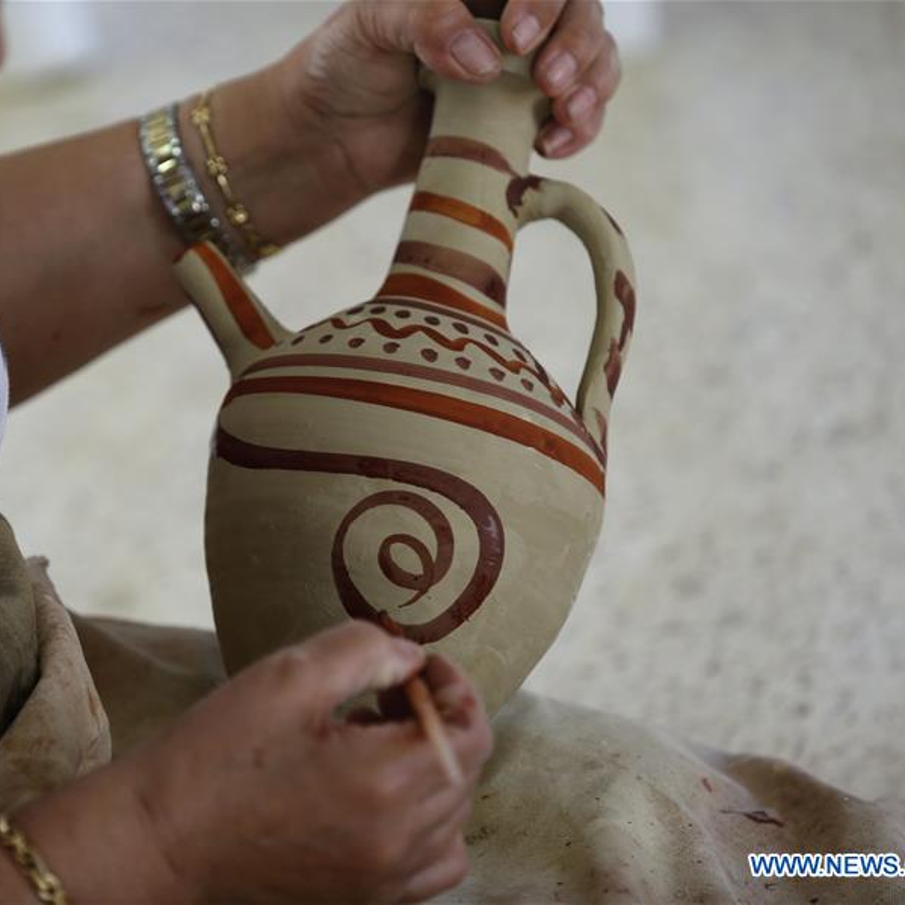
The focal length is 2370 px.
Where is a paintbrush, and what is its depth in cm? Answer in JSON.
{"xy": [428, 715], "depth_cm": 72.3}
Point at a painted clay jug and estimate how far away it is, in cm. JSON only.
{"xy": [417, 425], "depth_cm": 85.4}
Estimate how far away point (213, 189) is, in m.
1.061
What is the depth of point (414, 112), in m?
1.045
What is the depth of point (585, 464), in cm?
88.1
